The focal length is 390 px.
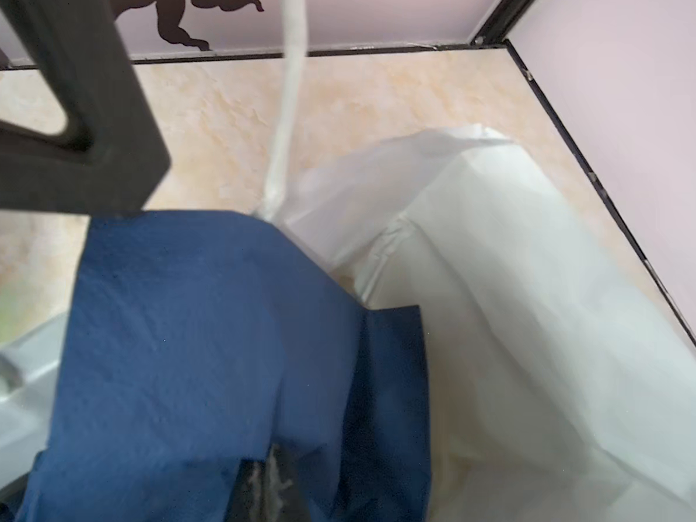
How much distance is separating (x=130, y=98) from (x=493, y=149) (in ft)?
0.346

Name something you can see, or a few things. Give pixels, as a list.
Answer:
- navy napkin (205, 336)

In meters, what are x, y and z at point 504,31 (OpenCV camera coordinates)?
(0.240, -0.344, 0.684)

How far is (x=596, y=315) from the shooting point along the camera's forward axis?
5.16 inches

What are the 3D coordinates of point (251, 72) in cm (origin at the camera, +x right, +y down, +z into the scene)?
(-11.9, -21.6, 45.9)

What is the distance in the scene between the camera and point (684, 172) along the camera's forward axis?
0.564m

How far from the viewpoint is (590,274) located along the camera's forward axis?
0.129 m

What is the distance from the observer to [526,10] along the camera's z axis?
2.177ft

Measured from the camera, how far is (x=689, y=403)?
0.125m

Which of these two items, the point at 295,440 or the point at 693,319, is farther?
the point at 693,319

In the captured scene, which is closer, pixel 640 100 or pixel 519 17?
pixel 640 100

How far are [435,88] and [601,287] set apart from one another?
494mm

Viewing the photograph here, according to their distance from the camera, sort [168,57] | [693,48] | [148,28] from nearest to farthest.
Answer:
[148,28], [168,57], [693,48]

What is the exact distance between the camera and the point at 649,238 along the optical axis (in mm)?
605

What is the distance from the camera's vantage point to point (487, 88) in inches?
23.88

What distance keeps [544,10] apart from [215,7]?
19.24 inches

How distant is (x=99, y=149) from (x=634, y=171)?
0.681 metres

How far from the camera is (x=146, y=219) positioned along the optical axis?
3.04 inches
